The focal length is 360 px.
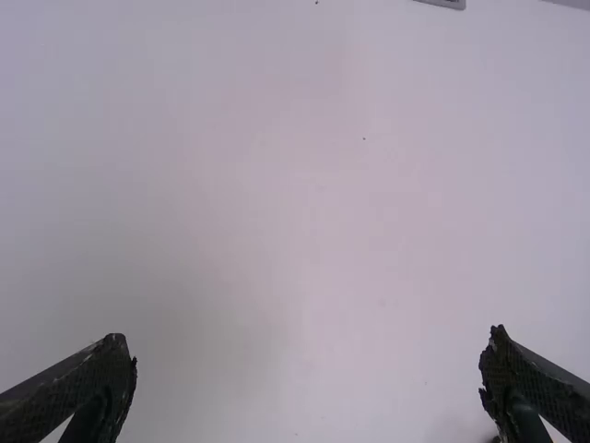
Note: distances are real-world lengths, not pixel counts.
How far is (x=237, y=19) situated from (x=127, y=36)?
0.256 ft

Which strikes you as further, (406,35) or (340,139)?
(406,35)

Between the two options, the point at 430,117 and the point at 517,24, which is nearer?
the point at 430,117

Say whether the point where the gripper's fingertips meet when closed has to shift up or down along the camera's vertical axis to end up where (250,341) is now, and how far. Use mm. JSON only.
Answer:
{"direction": "down", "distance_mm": 36}

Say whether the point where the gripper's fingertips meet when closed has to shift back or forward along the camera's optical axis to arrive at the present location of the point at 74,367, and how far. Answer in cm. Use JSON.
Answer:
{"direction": "back", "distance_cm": 2.2}

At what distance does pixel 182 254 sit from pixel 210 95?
11.1 centimetres

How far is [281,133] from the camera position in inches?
10.02

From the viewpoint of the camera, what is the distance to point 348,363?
23.3 centimetres

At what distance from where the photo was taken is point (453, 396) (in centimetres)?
24.6

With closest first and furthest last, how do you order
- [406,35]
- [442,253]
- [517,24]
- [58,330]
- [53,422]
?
[53,422], [58,330], [442,253], [406,35], [517,24]

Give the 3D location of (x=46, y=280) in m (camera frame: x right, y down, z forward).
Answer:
(-0.143, 0.031, 0.199)

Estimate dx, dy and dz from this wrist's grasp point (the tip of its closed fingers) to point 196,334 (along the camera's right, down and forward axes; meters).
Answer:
(-0.063, 0.031, 0.118)

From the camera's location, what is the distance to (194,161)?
234 millimetres

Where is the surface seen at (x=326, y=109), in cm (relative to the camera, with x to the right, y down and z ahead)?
(1.8, -8.6, 26.8)

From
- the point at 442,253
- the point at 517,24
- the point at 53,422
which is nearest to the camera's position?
the point at 53,422

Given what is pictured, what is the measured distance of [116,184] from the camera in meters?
0.219

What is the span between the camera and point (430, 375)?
0.245 metres

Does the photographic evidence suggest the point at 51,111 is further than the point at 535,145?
No

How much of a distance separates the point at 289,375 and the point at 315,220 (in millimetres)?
101

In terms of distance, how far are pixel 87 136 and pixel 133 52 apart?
6.7cm

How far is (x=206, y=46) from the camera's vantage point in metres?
0.254

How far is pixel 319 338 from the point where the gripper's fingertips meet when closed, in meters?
0.142

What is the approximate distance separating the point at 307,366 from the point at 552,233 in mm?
234

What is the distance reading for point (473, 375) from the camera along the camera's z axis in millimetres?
253

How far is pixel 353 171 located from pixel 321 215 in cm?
4.3

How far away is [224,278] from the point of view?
224 millimetres

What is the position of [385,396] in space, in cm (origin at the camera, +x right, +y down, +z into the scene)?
(5.4, 11.2, 23.4)
